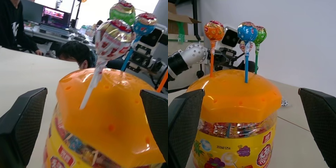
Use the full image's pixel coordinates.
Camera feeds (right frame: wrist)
How much distance separates the camera from the jar at (235,119)? Answer: About 16.6 centimetres
distance the surface at (234,116) and the jar at (235,119) Answer: About 0.6 centimetres
Kindly provide the distance between the surface at (259,40) and the surface at (204,143). Answer: About 17.5 centimetres
Compare the surface at (259,40) with the surface at (234,116): which one is closer to the camera? Answer: The surface at (234,116)
